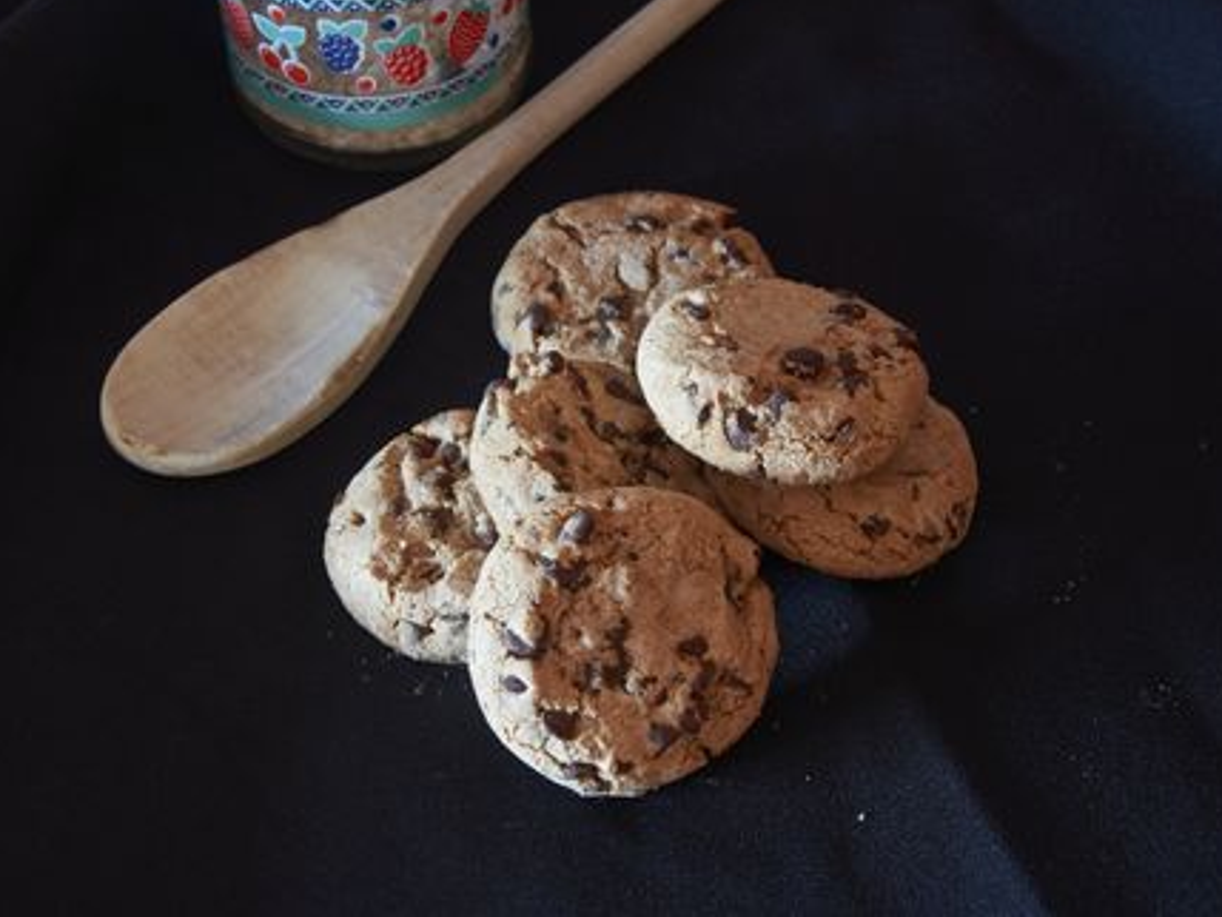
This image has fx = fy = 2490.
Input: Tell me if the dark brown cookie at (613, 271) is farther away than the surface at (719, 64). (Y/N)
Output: N
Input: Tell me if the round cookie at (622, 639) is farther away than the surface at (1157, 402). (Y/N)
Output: N
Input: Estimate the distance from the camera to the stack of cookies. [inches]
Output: about 19.0in
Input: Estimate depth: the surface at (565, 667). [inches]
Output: about 18.3in
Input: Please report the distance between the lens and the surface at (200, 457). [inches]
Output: about 20.8in
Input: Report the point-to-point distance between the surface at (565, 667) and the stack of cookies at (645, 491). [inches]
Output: about 1.5in
